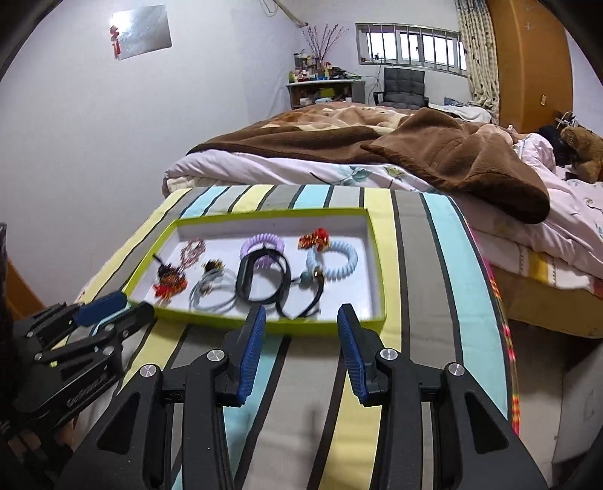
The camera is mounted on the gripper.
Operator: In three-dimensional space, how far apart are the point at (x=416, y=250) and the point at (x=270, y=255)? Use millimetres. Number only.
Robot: 171
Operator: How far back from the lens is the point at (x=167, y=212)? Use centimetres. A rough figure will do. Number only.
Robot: 40
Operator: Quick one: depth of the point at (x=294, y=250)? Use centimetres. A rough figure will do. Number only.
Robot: 27
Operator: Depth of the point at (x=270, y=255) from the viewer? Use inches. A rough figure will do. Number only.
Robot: 10
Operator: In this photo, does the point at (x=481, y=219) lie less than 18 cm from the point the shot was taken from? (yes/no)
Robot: no
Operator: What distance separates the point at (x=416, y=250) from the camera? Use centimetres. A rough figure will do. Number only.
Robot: 25
